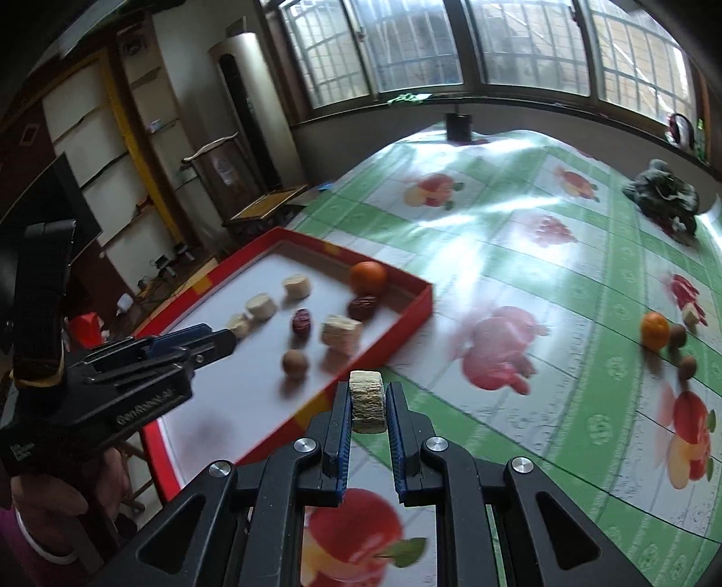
Measured across, the orange at (369, 276) comes to 3.4 centimetres.
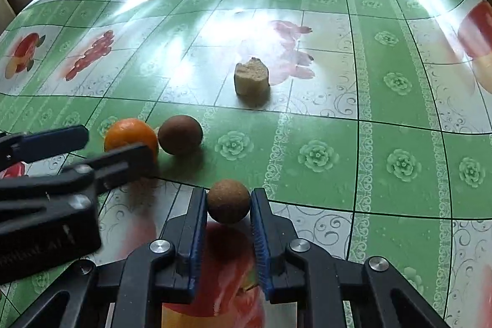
Measured across, the small brown round fruit at (226, 197) comes to 1.9 centimetres.
